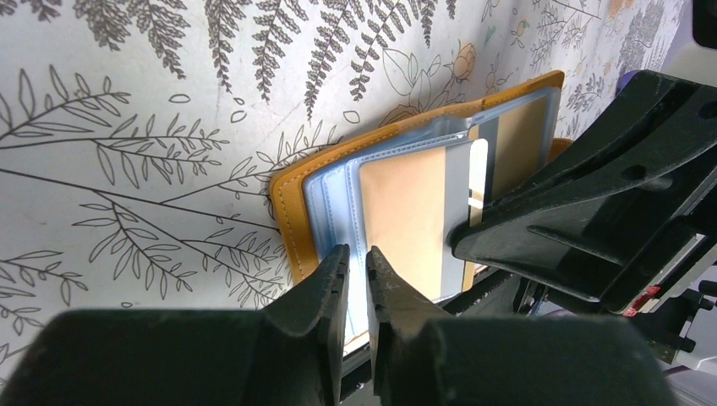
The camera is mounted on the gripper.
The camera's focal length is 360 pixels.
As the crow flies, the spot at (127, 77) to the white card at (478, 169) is 12.9 centimetres.
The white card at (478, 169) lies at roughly 15.7 centimetres from the camera.
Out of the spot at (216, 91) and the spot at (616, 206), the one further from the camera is the spot at (616, 206).
